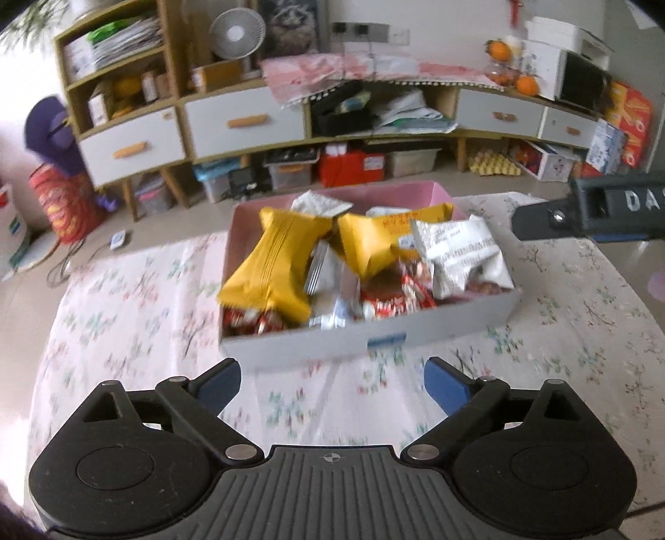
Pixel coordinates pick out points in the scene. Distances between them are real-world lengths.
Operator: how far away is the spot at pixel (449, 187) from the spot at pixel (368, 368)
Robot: 41.0 in.
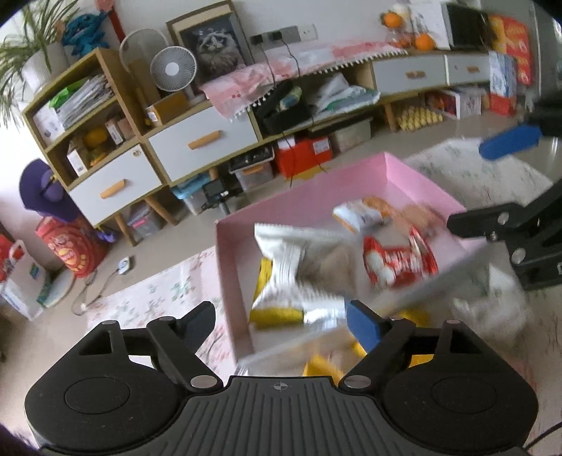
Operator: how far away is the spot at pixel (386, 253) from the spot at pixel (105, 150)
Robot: 41.8 in.
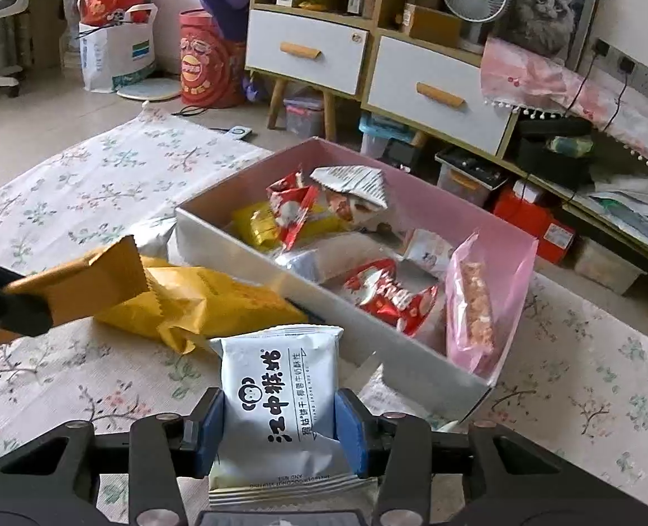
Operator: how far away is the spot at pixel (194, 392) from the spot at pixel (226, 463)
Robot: 4.8 in.
